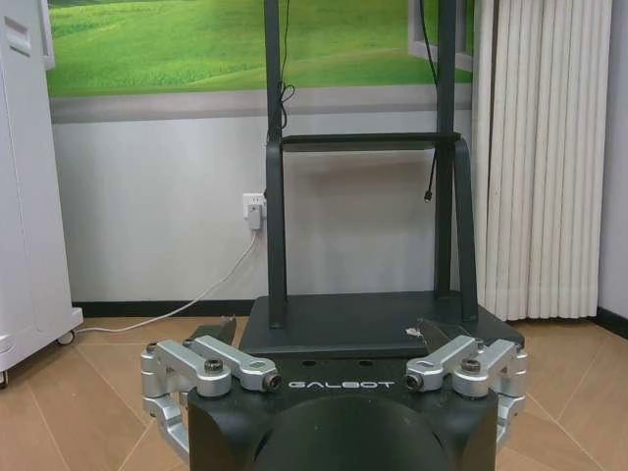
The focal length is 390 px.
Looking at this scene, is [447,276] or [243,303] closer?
[447,276]

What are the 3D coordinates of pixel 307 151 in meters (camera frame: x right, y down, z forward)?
(-0.006, -0.271, 1.202)

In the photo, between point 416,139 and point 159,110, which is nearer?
point 416,139

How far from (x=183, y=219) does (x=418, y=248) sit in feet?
2.702

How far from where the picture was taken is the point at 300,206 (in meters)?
1.316

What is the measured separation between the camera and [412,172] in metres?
1.293

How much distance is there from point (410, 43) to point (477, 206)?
0.568m

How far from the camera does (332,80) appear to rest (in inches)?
49.39

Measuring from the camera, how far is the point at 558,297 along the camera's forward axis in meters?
1.180

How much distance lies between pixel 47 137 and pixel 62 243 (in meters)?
0.295

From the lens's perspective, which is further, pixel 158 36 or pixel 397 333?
pixel 158 36

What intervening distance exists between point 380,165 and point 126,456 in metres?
1.048

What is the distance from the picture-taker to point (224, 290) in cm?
136.6

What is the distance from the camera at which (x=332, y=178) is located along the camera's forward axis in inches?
51.15

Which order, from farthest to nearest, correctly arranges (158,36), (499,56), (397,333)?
(158,36) → (499,56) → (397,333)

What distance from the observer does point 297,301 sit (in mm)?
1238

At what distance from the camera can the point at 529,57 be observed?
109.5 centimetres

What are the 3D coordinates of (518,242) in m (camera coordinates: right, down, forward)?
(0.637, 0.014, 1.163)

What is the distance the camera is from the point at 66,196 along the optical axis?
52.10 inches

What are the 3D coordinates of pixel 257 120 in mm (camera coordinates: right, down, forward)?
(-174, -394, 1277)

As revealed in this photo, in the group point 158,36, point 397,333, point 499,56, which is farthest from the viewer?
point 158,36

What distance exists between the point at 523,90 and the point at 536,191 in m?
0.298

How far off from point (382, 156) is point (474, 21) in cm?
50.5
